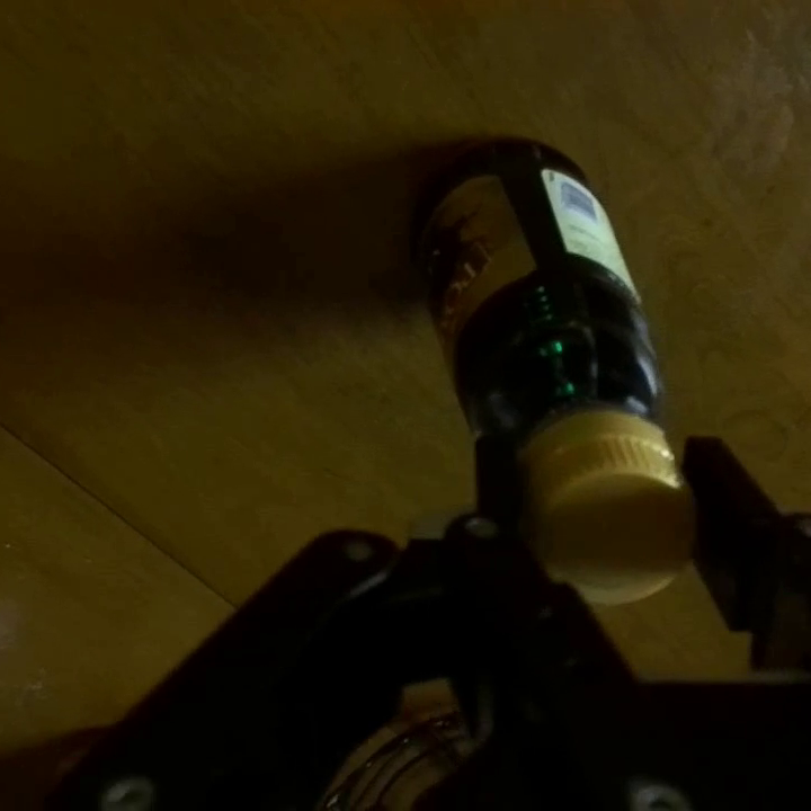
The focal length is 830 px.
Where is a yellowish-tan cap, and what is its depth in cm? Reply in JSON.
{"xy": [607, 497], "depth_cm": 15.2}
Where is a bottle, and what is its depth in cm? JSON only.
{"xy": [537, 317], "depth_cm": 19.5}
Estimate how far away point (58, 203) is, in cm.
32.9
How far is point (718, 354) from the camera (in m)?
0.373
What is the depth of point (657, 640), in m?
0.459
